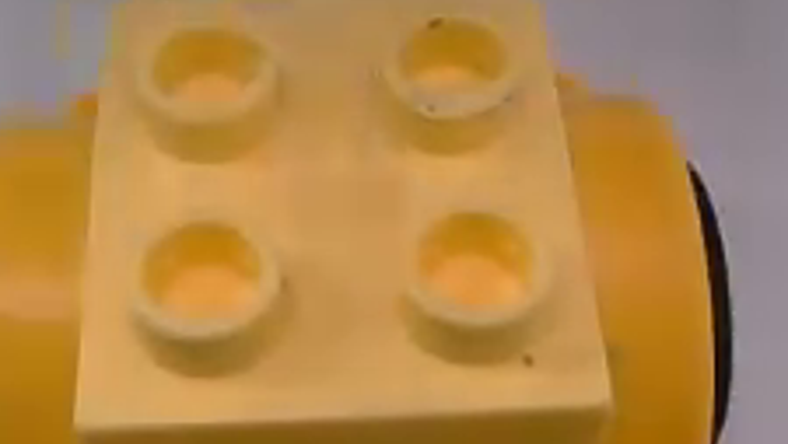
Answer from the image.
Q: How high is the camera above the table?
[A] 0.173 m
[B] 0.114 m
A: B
